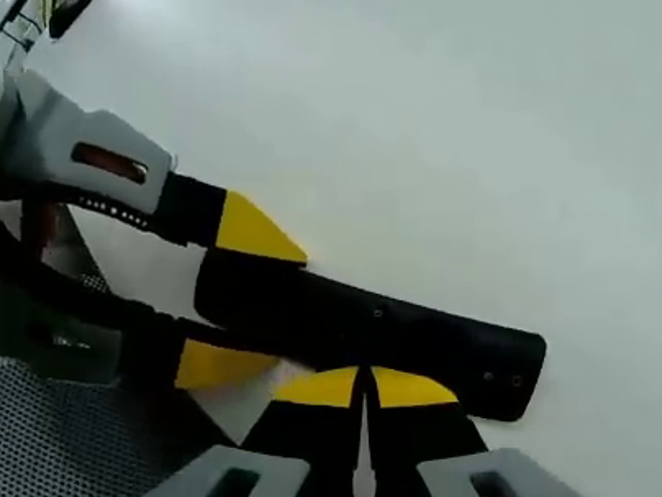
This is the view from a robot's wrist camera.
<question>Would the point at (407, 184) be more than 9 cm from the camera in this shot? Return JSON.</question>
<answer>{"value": true}</answer>
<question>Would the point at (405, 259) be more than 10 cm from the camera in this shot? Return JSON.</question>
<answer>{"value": true}</answer>
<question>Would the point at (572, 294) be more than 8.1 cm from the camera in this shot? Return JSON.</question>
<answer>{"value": true}</answer>
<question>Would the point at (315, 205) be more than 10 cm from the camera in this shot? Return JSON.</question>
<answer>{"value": true}</answer>
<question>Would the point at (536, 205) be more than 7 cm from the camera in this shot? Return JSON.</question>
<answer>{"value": true}</answer>
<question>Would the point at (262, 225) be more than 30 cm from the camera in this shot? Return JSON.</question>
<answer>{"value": false}</answer>
